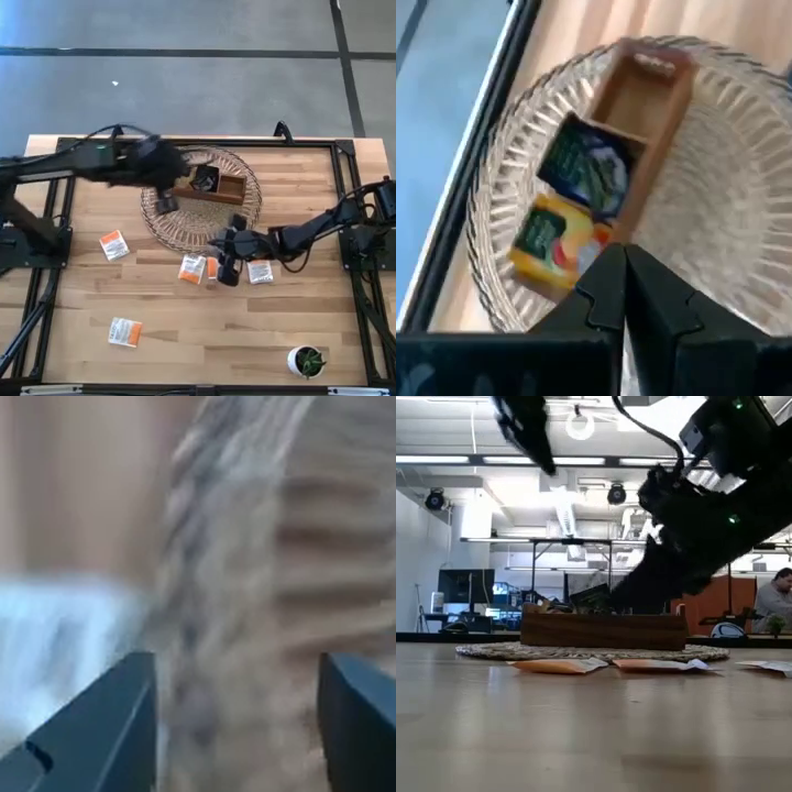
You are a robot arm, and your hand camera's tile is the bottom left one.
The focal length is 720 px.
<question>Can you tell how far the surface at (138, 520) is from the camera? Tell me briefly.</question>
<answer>Estimated at 20.5cm.</answer>
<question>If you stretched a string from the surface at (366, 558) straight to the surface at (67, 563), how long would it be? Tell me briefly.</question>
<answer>8.1cm or so.</answer>
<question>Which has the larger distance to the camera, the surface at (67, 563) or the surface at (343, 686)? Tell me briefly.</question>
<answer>Probably the surface at (67, 563).</answer>
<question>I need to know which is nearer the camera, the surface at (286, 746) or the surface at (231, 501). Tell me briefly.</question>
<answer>Going with the surface at (286, 746).</answer>
